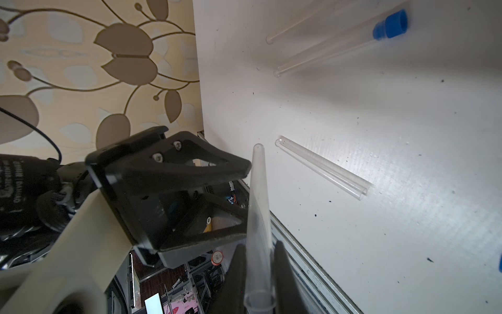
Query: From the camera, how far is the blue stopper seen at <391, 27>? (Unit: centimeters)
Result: 14.2 cm.
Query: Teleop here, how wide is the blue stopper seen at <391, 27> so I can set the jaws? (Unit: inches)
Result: 0.6 in.
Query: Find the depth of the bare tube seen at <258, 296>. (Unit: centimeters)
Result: 8.1 cm.
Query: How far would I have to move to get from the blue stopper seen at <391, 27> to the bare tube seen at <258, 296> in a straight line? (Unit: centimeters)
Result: 19.9 cm.
